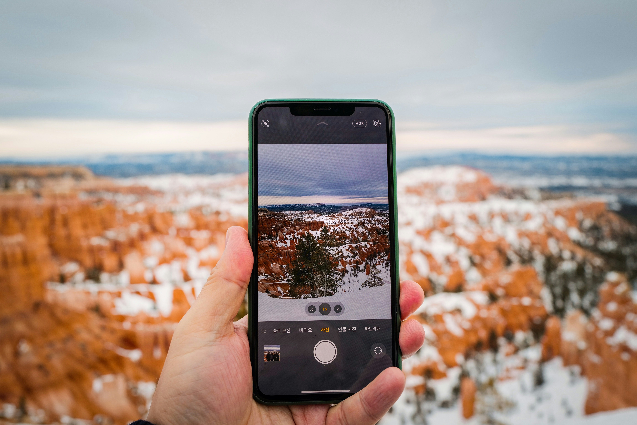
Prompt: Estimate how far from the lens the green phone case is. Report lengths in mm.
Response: 193 mm

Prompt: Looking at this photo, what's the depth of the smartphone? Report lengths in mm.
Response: 192 mm

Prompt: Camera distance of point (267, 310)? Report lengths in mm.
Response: 187 mm

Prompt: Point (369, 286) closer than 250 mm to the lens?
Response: yes

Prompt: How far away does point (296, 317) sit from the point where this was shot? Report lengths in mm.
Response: 187 mm

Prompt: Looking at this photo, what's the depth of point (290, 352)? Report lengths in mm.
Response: 183 mm

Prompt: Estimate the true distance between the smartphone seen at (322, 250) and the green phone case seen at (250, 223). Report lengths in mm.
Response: 40 mm

